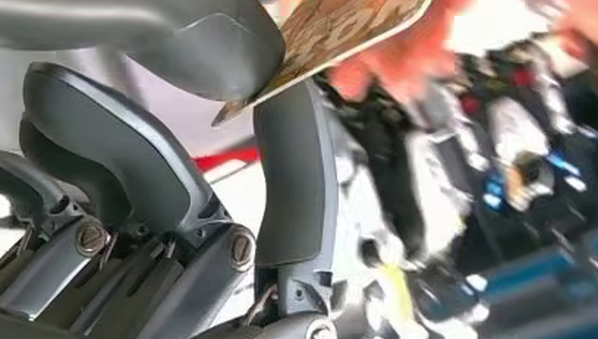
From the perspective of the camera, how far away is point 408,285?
196.9 centimetres

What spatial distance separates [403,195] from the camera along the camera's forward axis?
188.3 cm

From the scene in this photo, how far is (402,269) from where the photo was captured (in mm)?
1910

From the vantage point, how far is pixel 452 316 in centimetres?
191.5

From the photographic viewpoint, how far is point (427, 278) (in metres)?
1.979

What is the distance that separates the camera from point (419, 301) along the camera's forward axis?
6.446 ft
